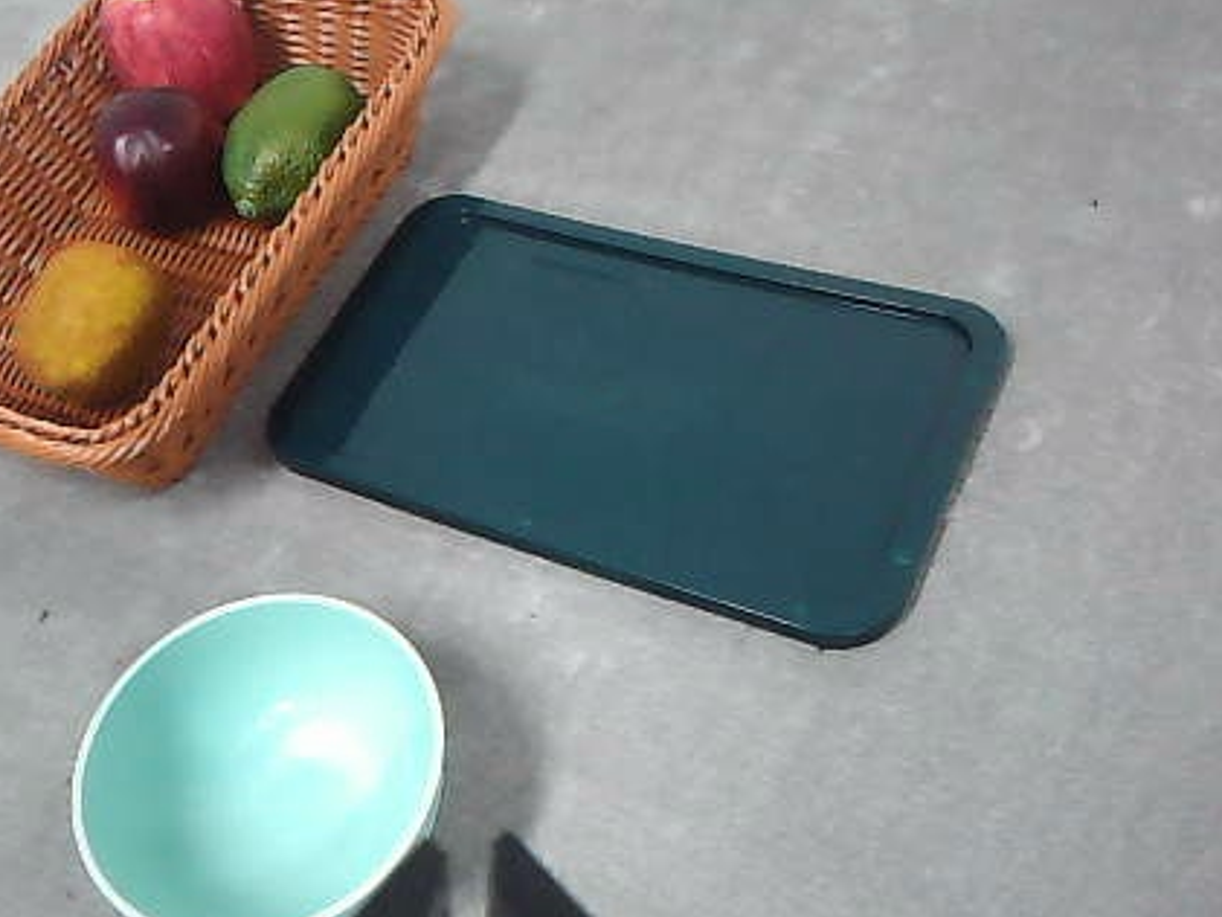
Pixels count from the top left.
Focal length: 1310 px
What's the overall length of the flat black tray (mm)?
Approx. 270 mm.
